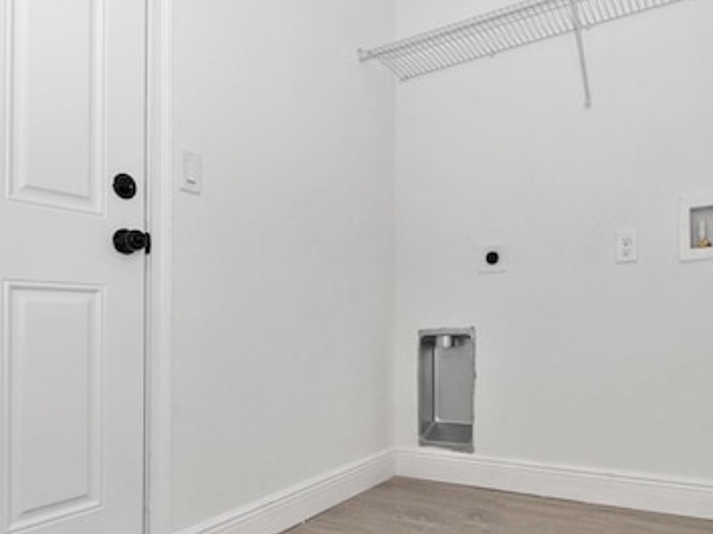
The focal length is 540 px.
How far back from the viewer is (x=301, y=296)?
1.87 m

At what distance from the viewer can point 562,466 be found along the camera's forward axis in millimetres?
1901

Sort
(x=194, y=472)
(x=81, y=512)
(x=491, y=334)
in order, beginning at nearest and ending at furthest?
(x=81, y=512)
(x=194, y=472)
(x=491, y=334)

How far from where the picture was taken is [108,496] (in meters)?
1.22

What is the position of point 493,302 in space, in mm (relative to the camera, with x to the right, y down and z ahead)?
(564, 155, 2148)

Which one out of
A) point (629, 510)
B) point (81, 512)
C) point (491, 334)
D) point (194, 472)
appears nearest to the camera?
point (81, 512)

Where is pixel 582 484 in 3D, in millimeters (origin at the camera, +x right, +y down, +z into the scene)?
(845, 811, 1846)

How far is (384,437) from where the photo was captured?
2.24 m

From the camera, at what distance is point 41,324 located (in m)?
1.16

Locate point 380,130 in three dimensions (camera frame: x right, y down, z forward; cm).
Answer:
(12, -56, 241)

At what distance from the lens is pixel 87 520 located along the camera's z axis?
1.17 metres

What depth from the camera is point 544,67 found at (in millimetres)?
2157

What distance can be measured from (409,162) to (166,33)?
1.21 m

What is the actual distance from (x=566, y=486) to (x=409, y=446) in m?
0.68

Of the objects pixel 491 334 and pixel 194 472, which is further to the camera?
pixel 491 334

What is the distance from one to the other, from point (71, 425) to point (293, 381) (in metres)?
0.73

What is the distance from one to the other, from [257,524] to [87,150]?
110cm

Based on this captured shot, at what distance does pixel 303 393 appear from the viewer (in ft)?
5.99

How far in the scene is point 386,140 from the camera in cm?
244

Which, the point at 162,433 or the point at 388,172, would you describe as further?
the point at 388,172

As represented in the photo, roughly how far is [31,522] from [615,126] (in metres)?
2.11

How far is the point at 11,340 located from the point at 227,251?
60cm

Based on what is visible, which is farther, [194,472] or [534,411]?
[534,411]
